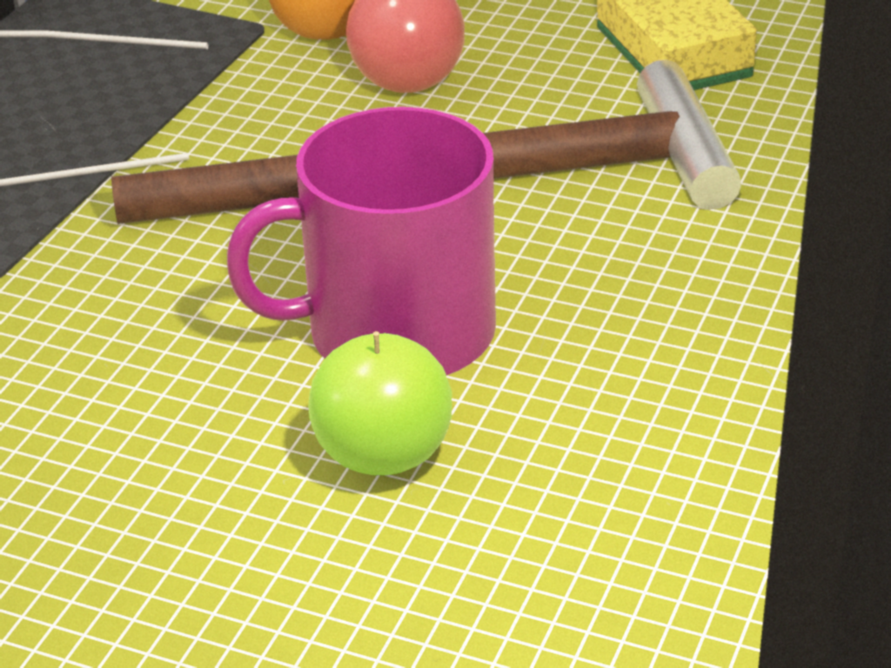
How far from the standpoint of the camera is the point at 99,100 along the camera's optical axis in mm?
1109

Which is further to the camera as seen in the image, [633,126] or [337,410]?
[633,126]

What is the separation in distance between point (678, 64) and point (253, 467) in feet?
1.231

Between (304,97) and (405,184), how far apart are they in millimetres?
191

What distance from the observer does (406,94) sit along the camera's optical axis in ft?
3.641

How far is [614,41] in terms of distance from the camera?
1.142 metres

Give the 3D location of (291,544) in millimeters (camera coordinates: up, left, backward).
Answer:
(-88, 65, -822)

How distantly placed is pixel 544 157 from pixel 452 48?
0.099 m

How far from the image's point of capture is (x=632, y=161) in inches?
40.90

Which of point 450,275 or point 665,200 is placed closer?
point 450,275

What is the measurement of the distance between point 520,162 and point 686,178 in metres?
0.087

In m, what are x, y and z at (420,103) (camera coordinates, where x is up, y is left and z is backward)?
(0.130, 0.014, -1.101)

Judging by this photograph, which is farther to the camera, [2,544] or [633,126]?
[633,126]

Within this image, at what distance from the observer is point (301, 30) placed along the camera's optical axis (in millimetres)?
1142

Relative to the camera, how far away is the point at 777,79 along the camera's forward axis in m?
1.111

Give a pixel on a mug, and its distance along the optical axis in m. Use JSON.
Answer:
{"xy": [388, 252], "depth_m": 0.859}

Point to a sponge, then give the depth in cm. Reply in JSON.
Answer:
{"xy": [682, 36], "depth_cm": 108.8}

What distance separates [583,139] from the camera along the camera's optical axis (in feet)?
3.365

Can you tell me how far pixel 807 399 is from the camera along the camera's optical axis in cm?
50.7
